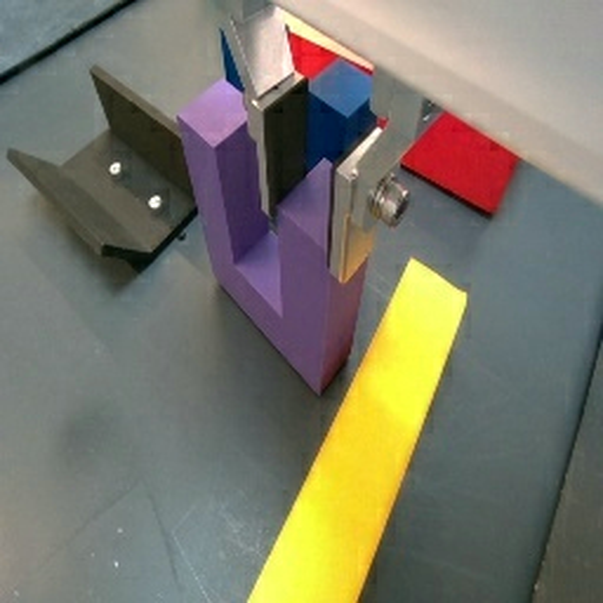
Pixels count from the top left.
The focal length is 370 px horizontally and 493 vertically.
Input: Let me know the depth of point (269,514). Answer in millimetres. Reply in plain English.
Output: In this image, the depth of point (269,514) is roughly 197 mm.
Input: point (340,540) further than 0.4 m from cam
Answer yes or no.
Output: No.
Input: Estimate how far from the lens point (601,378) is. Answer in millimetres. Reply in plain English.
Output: The distance between the lens and point (601,378) is 215 mm.
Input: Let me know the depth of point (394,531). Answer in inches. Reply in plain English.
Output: In this image, the depth of point (394,531) is roughly 7.6 in.
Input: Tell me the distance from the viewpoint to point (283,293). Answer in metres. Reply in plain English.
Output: Looking through the camera, point (283,293) is about 0.199 m away.
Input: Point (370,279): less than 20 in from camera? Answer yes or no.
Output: Yes.
